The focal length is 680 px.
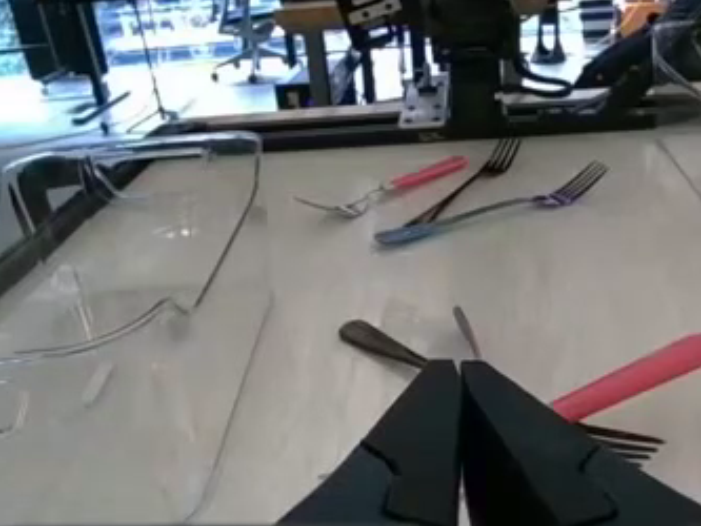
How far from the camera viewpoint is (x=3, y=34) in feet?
11.340

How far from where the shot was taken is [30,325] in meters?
0.424

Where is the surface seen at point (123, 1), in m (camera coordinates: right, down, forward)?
(-1.023, -1.185, 3.150)

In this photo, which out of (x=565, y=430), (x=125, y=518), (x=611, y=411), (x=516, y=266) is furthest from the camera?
(x=516, y=266)

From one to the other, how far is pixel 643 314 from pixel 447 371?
398 mm

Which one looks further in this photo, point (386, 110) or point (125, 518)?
point (386, 110)

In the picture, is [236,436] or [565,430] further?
[236,436]

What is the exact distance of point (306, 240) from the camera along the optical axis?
0.549 m

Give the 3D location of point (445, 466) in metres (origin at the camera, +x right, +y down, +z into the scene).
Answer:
(0.010, 0.021, 0.069)

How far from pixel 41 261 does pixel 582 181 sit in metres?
0.486

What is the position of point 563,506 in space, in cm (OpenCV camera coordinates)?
(1.9, 2.2, 6.0)

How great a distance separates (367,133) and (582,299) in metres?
0.384

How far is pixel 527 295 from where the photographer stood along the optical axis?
471mm

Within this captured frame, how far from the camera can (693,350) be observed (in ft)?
1.071

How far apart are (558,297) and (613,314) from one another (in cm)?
3.9

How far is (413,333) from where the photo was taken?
424 millimetres

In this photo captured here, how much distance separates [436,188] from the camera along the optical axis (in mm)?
658

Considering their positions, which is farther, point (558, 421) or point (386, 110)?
point (386, 110)

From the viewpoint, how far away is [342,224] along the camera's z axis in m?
0.582

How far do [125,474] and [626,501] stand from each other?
0.950 feet

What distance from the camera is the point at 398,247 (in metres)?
0.541

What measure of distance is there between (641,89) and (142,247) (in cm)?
54.6

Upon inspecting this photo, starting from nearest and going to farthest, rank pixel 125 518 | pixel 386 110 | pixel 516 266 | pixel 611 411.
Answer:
1. pixel 125 518
2. pixel 611 411
3. pixel 516 266
4. pixel 386 110
